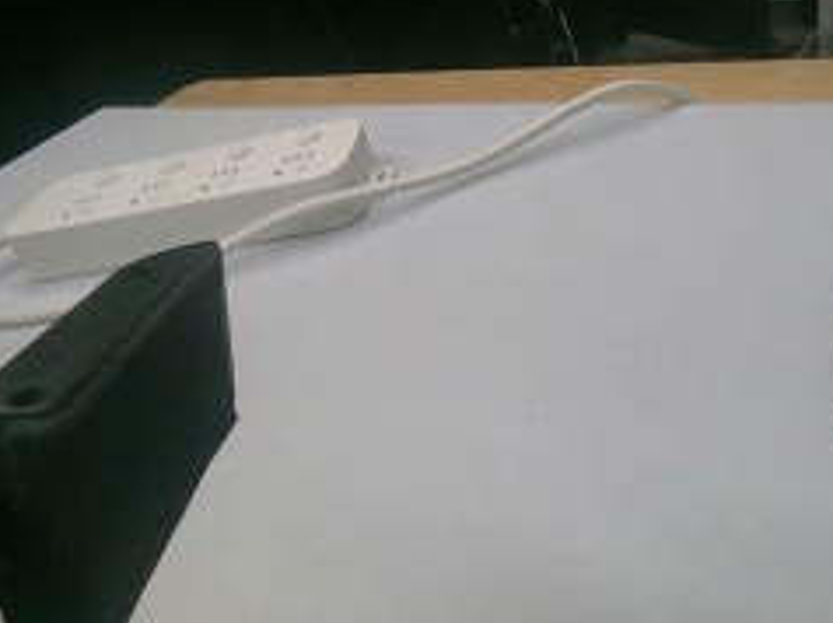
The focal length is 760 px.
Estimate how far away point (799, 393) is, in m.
0.23
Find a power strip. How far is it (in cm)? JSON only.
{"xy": [124, 211], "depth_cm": 39.9}
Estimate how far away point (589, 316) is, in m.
0.28
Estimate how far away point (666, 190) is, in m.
0.34
